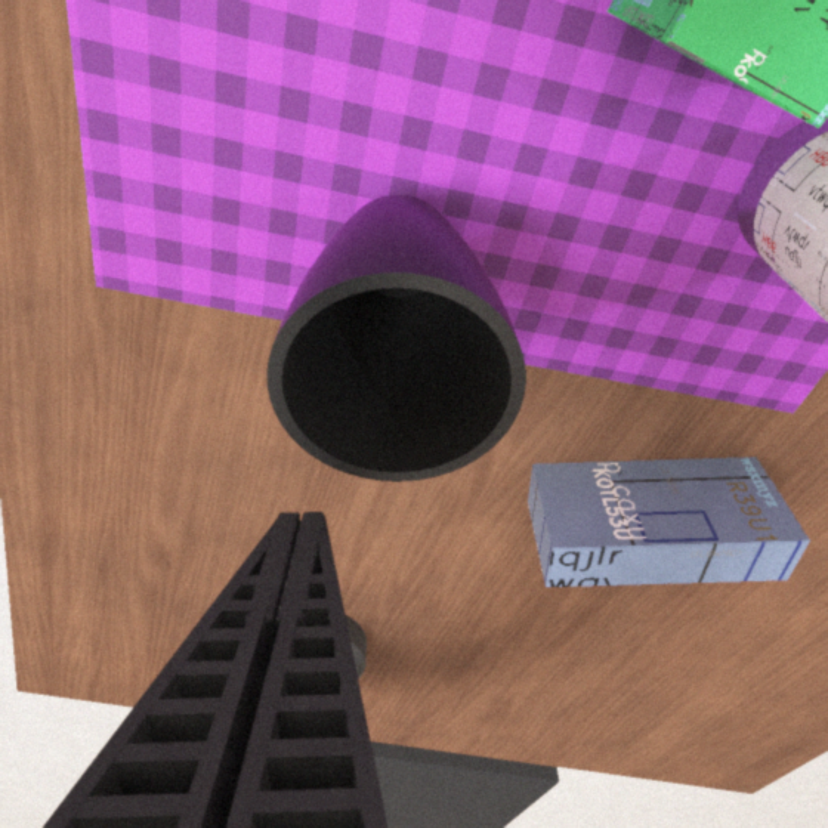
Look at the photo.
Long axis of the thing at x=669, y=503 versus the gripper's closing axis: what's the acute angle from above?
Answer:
Around 2 degrees
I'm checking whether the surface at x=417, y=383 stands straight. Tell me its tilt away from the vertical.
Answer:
Around 9 degrees
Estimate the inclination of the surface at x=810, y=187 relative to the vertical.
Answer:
Around 0 degrees
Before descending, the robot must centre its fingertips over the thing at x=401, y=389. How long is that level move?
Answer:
Around 0.037 metres
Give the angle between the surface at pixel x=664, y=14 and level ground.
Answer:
Around 90 degrees
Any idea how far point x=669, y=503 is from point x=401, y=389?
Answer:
Around 0.163 metres
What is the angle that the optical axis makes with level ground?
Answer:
Around 51 degrees
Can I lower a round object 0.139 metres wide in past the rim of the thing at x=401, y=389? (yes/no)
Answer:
No
